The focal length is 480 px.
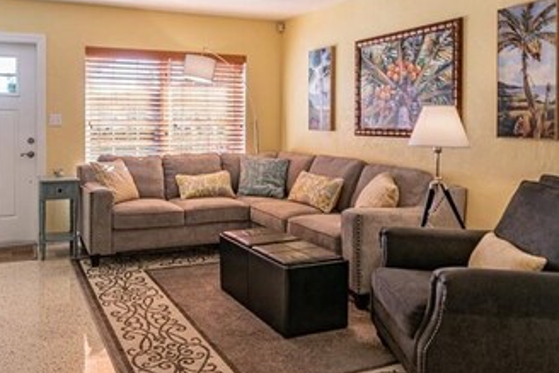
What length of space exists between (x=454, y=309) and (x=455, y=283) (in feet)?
0.33

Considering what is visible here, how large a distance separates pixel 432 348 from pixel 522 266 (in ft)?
1.82

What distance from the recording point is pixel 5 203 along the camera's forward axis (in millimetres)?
4295

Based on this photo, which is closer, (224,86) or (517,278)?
(517,278)

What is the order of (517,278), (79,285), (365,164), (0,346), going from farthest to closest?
(365,164) → (79,285) → (0,346) → (517,278)

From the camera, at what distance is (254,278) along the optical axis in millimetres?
3090

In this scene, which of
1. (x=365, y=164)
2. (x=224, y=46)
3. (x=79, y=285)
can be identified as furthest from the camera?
(x=224, y=46)

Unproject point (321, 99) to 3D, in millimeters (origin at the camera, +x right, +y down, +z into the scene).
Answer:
(388, -886, 4902)

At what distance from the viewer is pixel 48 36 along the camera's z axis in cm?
419

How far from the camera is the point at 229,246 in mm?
3397

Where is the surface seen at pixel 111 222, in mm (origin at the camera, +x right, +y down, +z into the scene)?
(-1389, 292, 3853)

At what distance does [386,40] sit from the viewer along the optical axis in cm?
411

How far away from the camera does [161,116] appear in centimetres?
492

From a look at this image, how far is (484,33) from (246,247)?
2114 millimetres

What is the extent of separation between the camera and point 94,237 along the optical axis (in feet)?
12.5

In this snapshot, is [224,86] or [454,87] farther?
[224,86]

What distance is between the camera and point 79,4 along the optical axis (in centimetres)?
428

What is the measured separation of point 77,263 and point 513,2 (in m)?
3.72

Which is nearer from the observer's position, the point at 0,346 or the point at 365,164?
the point at 0,346

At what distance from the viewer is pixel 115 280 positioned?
3625 mm

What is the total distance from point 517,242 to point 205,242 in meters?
2.52

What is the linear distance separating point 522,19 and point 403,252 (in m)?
1.63

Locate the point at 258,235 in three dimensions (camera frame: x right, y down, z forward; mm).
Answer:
(-170, 325, 3395)
